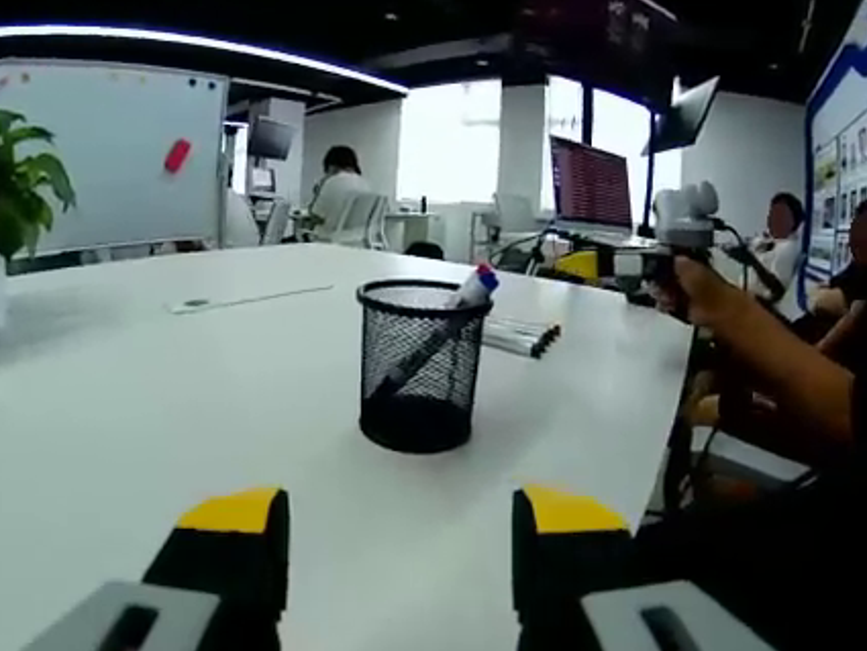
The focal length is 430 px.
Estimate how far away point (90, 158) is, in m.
1.030
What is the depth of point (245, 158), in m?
3.482
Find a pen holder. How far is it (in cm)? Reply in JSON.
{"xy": [423, 341], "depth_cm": 25.1}
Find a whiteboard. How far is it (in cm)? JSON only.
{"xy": [119, 117], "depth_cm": 106.1}
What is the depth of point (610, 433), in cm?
29.3
